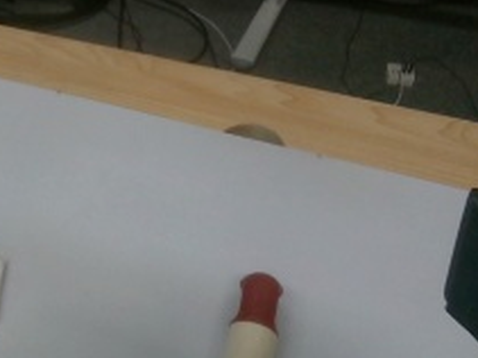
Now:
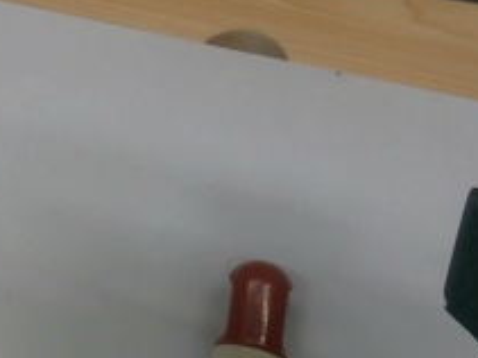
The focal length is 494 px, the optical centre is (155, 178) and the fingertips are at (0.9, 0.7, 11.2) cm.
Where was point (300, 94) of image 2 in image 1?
[292, 169]
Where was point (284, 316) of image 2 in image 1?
[276, 308]
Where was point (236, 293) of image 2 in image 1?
[245, 292]
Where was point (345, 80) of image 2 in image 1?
[325, 161]
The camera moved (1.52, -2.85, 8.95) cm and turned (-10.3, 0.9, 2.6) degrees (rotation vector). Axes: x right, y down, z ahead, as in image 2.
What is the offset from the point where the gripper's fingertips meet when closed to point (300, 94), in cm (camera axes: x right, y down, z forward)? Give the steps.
Match in image 1: (292, 169)
Lens distortion: small
Without the rotation = (292, 169) rotated by (10.3, -0.9, -2.6) degrees = (284, 73)
Shift in y = 73 - 94 = -21 px
Pixels from centre = 73 - 178 = -105 px
Depth = (focal length * move down - pixels from centre * move ahead) / shift = (494 * (-2.85) - (-105) * 8.95) / (-21) = (-1407.9 - (-939.75)) / (-21) = -468.15 / (-21) = 22.3 cm
Right of the camera = (x - centre x) * depth / focal length = (300 - 155) * 22.3 / 494 = 6.5 cm
Down from the camera = (y - centre y) * depth / focal length = (94 - 178) * 22.3 / 494 = -3.8 cm
Offset = (right, down, depth) - fingertips = (6.5, -3.8, 22.3) - (0.9, 0.7, 11.2) = (5.6, -4.5, 11.1) cm
Would the fingertips close on that exact spot? no
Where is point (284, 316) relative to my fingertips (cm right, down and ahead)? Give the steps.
Match in image 1: (276, 308)
Lens distortion: small
Without the rotation = (276, 308) rotated by (10.3, -0.9, -2.6) degrees = (268, 211)
Shift in y = 211 - 316 = -105 px
Pixels from centre = 211 - 178 = 33 px
Depth = (focal length * move down - pixels from centre * move ahead) / shift = (494 * (-2.85) - 33 * 8.95) / (-105) = (-1407.9 - 295.35) / (-105) = -1703.25 / (-105) = 16.2 cm
Right of the camera = (x - centre x) * depth / focal length = (284 - 155) * 16.2 / 494 = 4.2 cm
Down from the camera = (y - centre y) * depth / focal length = (316 - 178) * 16.2 / 494 = 4.5 cm
Offset = (right, down, depth) - fingertips = (4.2, 4.5, 16.2) - (0.9, 0.7, 11.2) = (3.3, 3.8, 5.0) cm
Would the fingertips close on that exact spot? no
